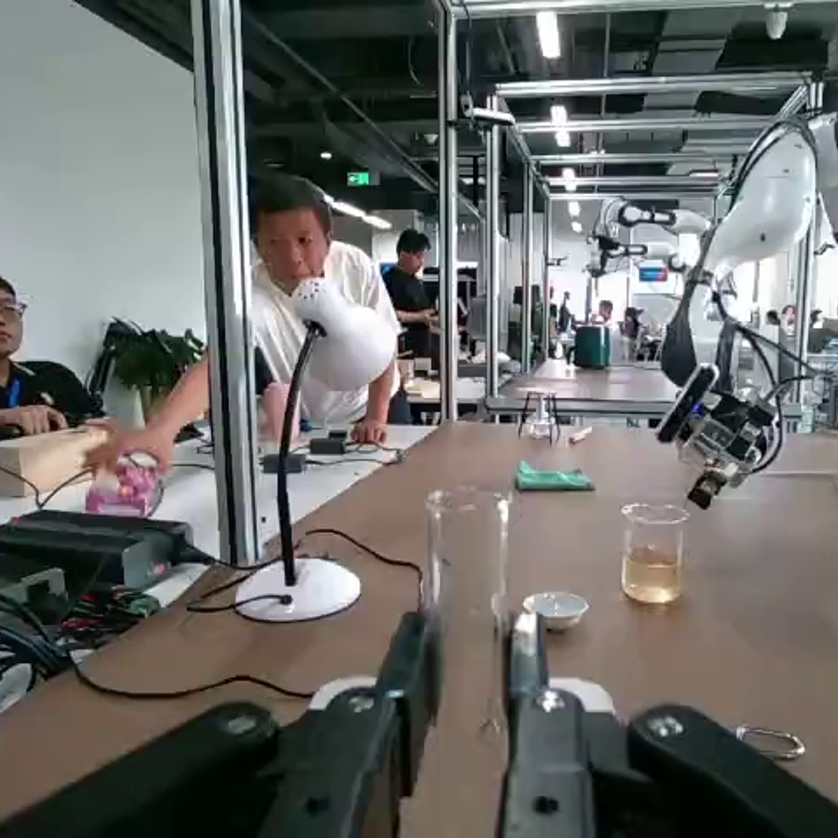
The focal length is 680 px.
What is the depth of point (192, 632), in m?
0.69
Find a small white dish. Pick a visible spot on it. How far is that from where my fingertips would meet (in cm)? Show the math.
Where the fingertips would meet: pixel (475, 648), depth: about 15.6 cm
Small white dish: pixel (561, 610), depth: about 69.9 cm
Ahead = object depth - fingertip depth = 69.9 - 15.6 = 54.3 cm
Right of the fingertips: about 6.0 cm
Down from the fingertips: about 13.7 cm
Straight-line distance = sqrt(ahead^2 + right^2 + down^2) = sqrt(54.3^2 + 6.0^2 + 13.7^2) = 56.3 cm
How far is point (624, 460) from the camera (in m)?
1.53
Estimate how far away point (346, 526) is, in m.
1.04
